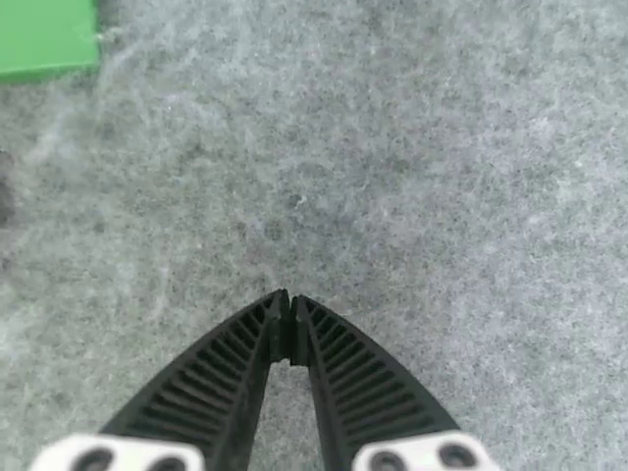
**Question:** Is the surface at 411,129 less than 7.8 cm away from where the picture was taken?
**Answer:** No.

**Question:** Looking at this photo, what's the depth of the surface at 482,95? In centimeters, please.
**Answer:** Around 14.8 cm.

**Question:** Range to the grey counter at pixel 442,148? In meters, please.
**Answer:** I'd say 0.146 m.

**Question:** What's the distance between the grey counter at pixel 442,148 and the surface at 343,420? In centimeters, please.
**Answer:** 9.5 cm

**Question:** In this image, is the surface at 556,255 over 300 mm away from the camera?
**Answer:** No.

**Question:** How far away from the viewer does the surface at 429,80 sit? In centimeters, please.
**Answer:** I'd estimate 14.6 cm.

